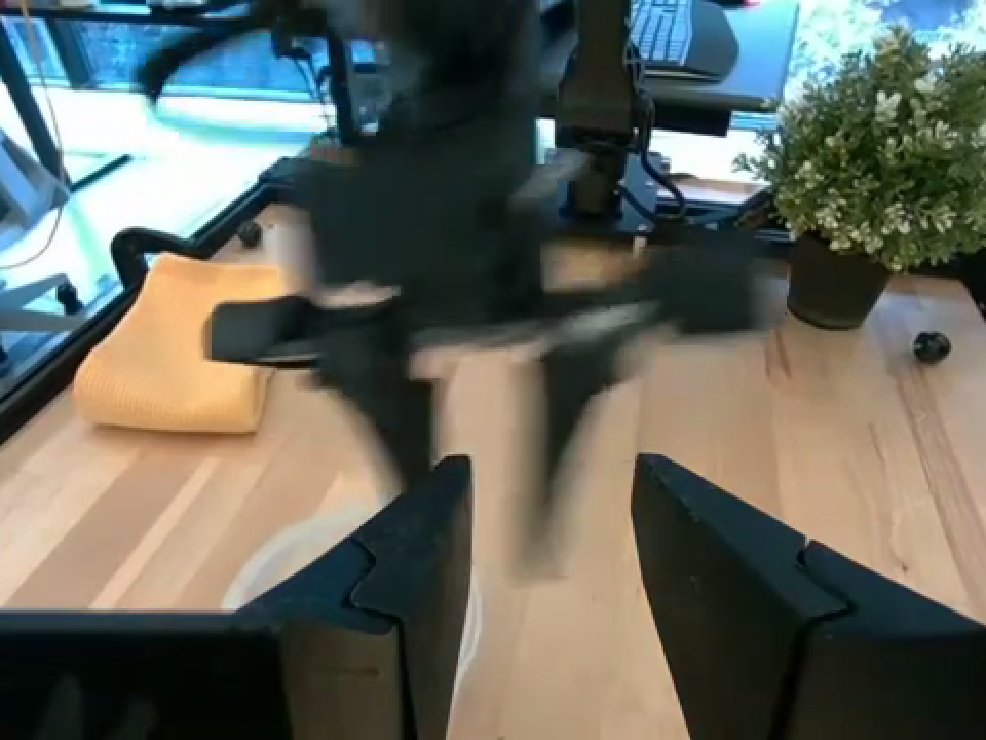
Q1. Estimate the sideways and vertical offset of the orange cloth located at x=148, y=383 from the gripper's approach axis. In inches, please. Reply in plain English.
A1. The in-plane displacement from the gripper axis to the orange cloth located at x=148, y=383 amounts to 9.6 in to the left and 4.2 in down.

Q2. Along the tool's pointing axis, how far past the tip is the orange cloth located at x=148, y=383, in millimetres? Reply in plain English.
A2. The axial distance from the jaws to the orange cloth located at x=148, y=383 is 336 mm.

